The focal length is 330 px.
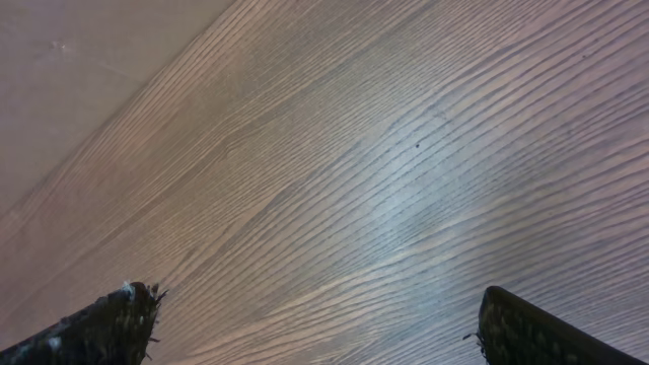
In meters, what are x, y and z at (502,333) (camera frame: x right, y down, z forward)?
(0.047, 0.040, 0.085)

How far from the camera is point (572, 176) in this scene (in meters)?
0.286

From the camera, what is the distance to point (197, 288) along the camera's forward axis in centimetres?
43.6

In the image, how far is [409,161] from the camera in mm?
340

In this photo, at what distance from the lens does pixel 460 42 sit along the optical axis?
0.325 metres

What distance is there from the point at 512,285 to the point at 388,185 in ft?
0.482

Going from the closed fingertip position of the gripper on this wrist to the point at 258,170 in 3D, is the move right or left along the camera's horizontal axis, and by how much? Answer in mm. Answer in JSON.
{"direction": "left", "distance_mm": 78}

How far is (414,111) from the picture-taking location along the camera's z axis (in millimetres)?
340

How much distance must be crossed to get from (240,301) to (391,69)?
32.7cm

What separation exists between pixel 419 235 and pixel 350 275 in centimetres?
8.6

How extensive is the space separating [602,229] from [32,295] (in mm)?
815

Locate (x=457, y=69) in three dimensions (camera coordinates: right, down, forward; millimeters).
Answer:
(135, -111, 326)

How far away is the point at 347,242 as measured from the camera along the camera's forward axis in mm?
361

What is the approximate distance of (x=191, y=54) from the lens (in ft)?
1.499

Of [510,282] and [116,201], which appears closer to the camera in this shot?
[510,282]

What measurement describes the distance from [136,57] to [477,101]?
43.0 centimetres

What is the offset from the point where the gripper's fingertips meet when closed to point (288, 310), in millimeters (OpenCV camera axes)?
(-39, 117, 290)

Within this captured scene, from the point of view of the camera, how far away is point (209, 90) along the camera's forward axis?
1.450ft

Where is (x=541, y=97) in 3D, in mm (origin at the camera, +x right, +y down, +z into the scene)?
(200, -76, 298)

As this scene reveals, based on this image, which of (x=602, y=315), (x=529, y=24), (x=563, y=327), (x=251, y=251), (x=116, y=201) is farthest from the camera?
(x=116, y=201)

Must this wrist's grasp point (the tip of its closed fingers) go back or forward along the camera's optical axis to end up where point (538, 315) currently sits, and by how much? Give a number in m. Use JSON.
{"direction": "back", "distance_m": 0.021}

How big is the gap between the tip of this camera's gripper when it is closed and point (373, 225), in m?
0.262

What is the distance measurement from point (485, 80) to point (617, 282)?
20.7 cm

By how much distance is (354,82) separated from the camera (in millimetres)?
366

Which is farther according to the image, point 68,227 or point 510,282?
point 68,227

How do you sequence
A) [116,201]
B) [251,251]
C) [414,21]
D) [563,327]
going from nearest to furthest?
[563,327]
[414,21]
[251,251]
[116,201]

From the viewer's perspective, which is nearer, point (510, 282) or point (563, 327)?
point (563, 327)
